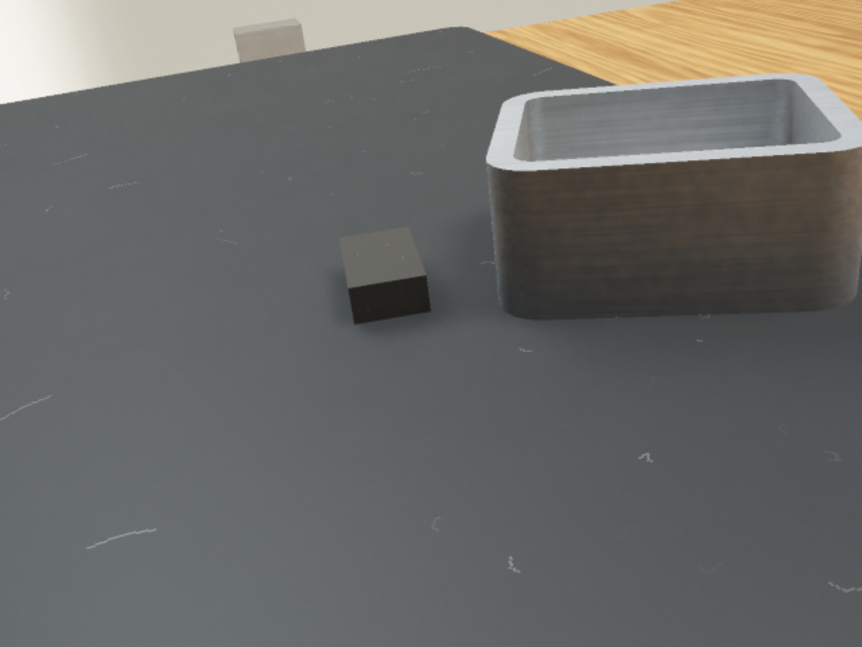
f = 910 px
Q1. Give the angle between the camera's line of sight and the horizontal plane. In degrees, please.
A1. 27 deg

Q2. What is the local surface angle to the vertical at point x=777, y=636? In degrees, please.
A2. 90 deg

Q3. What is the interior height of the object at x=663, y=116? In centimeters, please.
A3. 3 centimeters

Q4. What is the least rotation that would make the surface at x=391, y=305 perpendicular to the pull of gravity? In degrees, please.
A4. 90 deg

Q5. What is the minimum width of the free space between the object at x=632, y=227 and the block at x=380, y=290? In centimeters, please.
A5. 2 centimeters

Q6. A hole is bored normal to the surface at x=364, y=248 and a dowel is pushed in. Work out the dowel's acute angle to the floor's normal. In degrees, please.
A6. 0 deg

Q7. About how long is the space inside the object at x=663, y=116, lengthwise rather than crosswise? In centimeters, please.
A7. 8 centimeters

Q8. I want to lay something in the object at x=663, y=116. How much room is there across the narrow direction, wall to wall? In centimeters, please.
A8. 7 centimeters

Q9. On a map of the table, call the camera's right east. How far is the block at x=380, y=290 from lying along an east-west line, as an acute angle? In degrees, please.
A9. 81 deg

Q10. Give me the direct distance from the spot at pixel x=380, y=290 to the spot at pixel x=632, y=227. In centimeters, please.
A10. 7 centimeters

